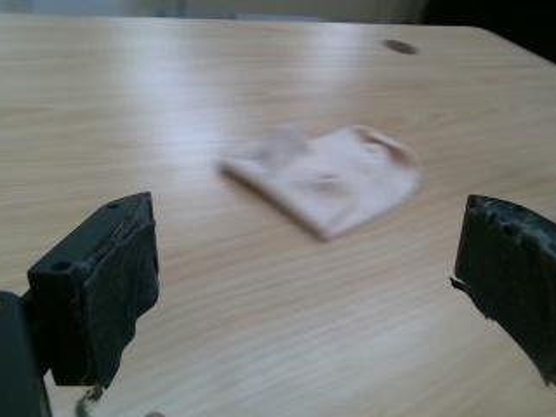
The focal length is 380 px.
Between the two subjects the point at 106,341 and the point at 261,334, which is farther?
the point at 261,334

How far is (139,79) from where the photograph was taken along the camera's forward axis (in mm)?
320

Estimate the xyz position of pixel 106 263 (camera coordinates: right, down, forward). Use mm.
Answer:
(-32, 10, 69)

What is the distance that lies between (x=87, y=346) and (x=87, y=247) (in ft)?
0.057

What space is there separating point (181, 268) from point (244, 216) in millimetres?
53

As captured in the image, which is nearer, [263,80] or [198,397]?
[198,397]

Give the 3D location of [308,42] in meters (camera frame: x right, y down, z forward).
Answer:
(0.038, -0.210, 0.476)

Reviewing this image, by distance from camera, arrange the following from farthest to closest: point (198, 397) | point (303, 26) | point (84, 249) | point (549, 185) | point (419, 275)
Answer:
point (303, 26) → point (549, 185) → point (419, 275) → point (198, 397) → point (84, 249)

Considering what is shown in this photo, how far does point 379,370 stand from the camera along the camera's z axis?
171 mm

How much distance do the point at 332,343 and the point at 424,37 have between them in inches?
23.15

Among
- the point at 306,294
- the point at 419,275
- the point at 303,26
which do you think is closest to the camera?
the point at 306,294

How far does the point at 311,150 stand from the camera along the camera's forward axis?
29.1cm

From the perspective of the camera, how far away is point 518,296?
7.8 cm

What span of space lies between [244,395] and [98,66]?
0.974 ft

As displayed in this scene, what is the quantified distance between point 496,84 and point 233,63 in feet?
1.172

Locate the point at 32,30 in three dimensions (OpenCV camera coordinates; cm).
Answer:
(-23.0, -16.7, 34.5)

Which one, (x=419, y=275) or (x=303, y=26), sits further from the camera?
(x=303, y=26)

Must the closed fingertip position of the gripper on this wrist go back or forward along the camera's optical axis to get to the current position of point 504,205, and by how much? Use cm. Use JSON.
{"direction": "back", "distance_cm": 2.7}

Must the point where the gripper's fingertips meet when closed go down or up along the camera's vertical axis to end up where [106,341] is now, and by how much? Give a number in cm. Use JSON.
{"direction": "down", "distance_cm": 1.8}

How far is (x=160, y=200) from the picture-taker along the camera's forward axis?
0.723ft

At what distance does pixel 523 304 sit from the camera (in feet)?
0.251

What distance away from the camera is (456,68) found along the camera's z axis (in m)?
0.519

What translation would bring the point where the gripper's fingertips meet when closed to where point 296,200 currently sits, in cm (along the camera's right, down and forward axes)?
(0.4, -1.3, 12.7)

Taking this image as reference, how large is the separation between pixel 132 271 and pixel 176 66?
0.313 metres

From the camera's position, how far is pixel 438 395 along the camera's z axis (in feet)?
0.553

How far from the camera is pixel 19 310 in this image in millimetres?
61

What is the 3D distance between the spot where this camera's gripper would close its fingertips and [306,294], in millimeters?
88
